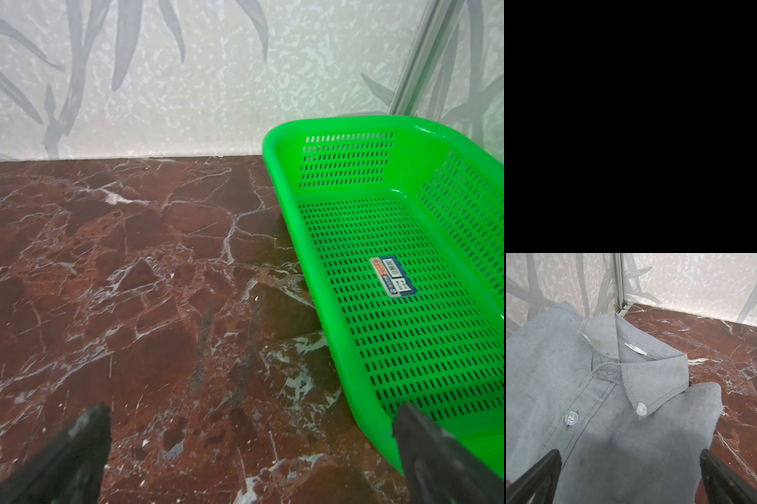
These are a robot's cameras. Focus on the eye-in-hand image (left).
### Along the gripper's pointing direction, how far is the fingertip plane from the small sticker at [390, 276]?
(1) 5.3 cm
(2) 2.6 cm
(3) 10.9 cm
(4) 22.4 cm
4

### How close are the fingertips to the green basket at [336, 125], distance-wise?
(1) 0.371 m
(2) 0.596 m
1

